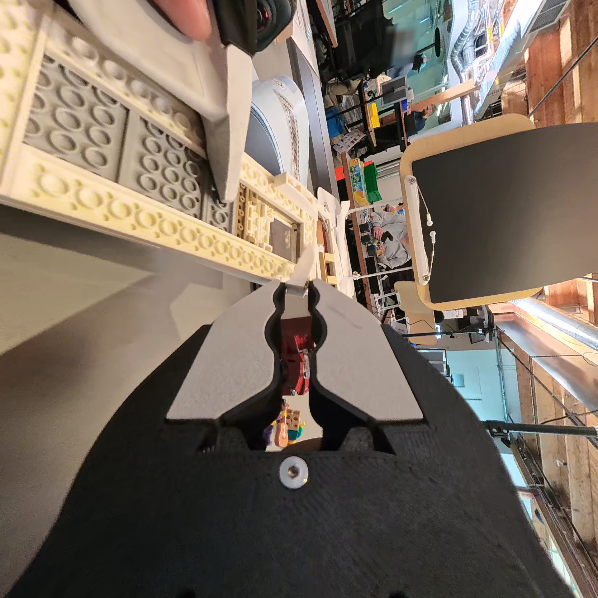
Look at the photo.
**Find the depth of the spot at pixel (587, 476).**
It's roughly 4306mm from the lens.

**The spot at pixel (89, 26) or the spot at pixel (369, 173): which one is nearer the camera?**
The spot at pixel (89, 26) is nearer the lens.

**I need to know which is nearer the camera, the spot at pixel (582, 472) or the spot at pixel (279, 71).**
It's the spot at pixel (279, 71).

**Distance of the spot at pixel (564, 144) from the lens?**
I'd estimate 465mm.

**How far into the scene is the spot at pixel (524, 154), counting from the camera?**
Maybe 461mm.

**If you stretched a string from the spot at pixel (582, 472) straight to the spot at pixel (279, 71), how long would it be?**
It's about 7170mm.

